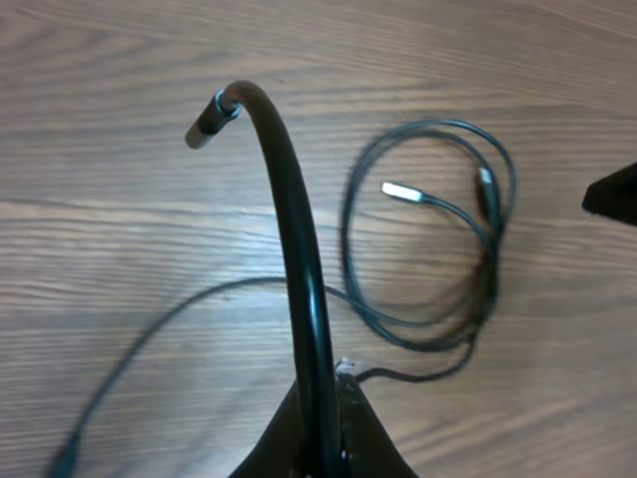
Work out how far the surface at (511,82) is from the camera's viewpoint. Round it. 40 cm
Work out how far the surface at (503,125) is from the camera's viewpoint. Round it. 39 cm
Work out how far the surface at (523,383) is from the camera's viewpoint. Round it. 36 cm
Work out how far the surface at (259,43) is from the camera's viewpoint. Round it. 33 cm
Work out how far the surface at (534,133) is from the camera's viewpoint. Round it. 40 cm
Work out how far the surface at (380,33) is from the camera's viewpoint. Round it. 37 cm
